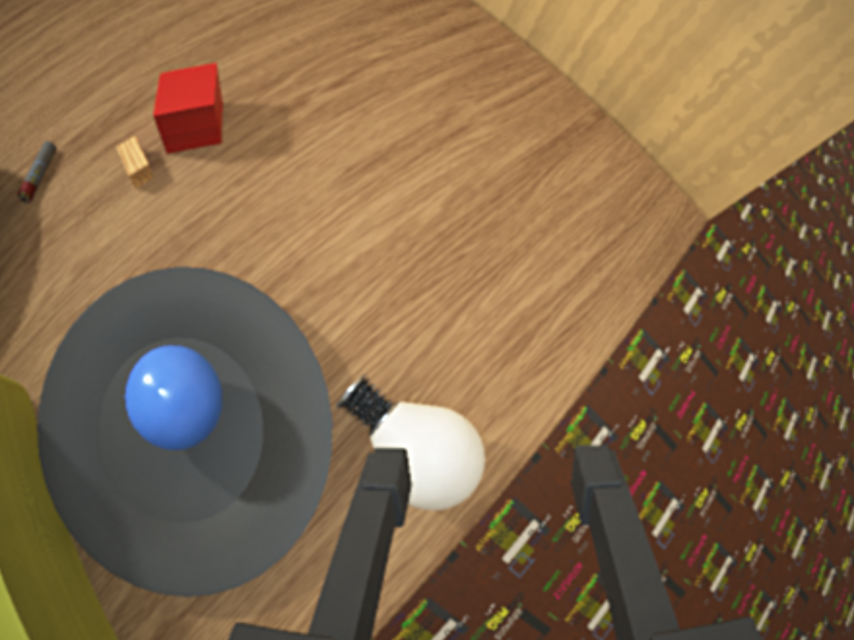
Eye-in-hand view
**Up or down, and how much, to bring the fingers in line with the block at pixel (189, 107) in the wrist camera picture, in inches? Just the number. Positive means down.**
-5.2

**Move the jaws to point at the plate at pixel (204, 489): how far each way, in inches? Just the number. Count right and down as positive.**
(-6.6, +3.5)

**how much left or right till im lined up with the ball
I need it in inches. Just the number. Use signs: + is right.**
-6.1

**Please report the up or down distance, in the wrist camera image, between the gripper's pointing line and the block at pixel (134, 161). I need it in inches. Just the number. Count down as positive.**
-4.0

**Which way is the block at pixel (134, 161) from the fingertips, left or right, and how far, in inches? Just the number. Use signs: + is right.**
-9.8

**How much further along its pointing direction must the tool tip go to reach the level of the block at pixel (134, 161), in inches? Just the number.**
7.1

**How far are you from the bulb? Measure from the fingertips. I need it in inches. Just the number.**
4.7

